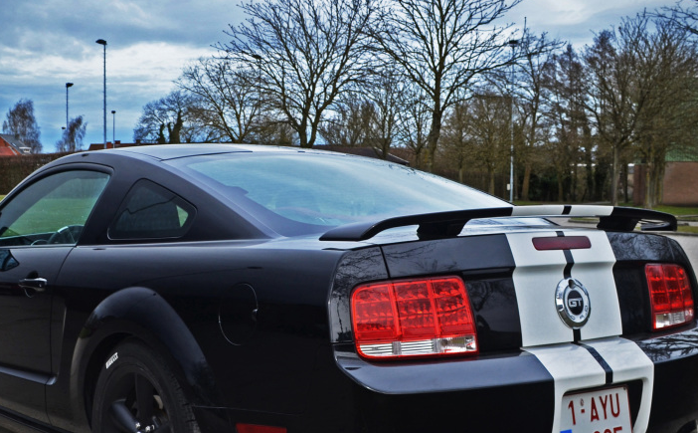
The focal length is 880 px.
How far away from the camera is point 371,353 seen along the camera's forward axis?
7.89 feet

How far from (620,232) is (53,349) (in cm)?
219

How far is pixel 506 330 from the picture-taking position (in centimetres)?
257

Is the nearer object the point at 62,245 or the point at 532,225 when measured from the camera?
the point at 532,225

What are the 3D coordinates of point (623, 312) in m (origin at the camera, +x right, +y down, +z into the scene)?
(0.90, 0.31, 2.92)

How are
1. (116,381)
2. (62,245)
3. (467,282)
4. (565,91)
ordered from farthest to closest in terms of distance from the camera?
(565,91) > (62,245) > (116,381) > (467,282)

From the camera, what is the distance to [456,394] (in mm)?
2405

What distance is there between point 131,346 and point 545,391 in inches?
54.7

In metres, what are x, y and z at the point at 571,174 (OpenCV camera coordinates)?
(14.10, -2.63, 56.91)

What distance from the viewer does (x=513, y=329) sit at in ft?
8.50

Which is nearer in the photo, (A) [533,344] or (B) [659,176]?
(A) [533,344]

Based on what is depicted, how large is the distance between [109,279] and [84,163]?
2.74 feet

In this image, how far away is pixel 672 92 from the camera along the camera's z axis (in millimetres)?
32041

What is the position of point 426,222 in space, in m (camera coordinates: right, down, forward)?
(0.22, 0.02, 2.57)

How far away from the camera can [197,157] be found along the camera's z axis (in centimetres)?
350

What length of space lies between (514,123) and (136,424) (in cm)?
3914

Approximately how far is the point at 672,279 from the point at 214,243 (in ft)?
5.36

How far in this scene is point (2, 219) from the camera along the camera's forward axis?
14.0 feet

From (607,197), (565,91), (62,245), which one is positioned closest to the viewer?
(62,245)

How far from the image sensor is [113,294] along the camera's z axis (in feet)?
10.1

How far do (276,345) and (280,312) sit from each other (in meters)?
0.10

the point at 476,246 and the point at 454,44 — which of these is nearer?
the point at 476,246

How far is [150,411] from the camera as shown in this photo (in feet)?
9.74
